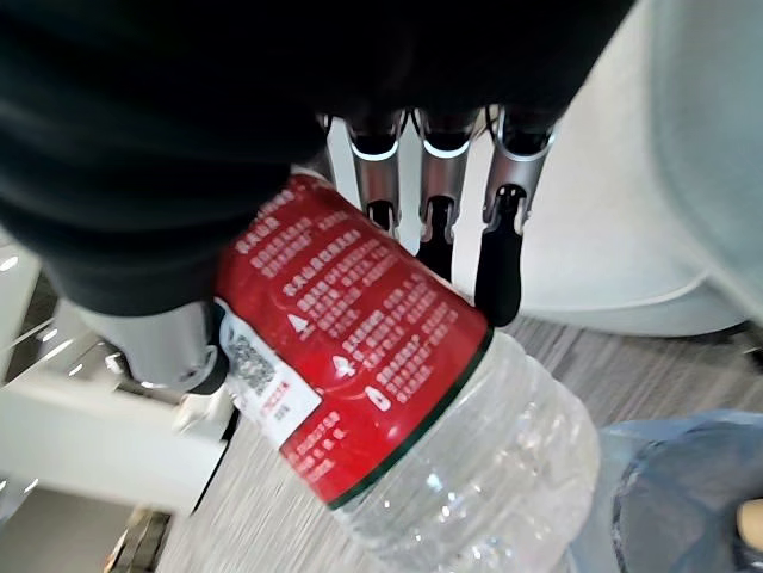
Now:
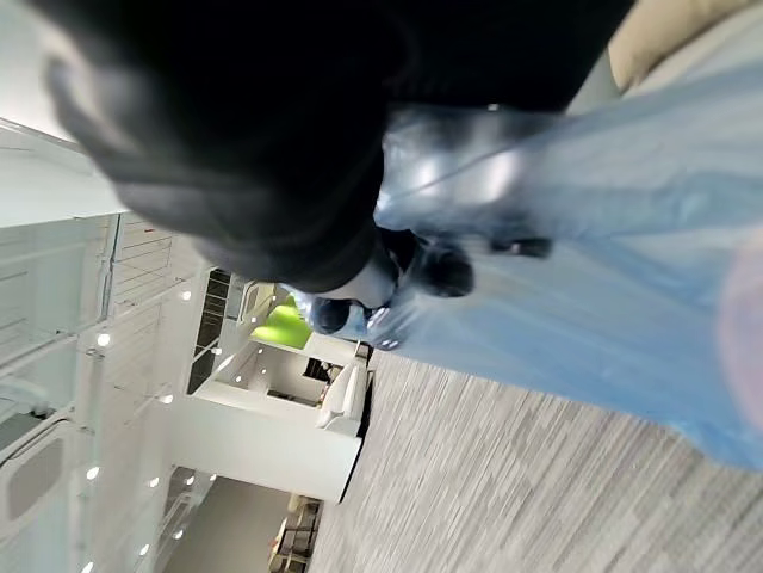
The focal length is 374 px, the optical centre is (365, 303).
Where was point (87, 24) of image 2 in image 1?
on the gripper
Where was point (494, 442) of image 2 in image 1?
hidden
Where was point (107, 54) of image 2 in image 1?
on the gripper
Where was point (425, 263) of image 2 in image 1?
moved
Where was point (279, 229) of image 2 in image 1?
on the gripper
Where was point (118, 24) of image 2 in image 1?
on the gripper
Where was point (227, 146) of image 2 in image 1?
on the gripper
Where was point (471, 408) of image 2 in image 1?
hidden
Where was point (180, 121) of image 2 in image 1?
on the gripper
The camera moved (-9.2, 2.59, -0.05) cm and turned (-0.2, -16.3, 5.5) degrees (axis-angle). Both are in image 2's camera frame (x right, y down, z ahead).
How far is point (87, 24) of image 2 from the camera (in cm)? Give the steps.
Match in image 1: it moves with the camera, so can't triangulate
Depth ≈ 3.6 cm
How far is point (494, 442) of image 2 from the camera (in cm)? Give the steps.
Match in image 1: hidden, so can't triangulate
Depth ≈ 138.0 cm
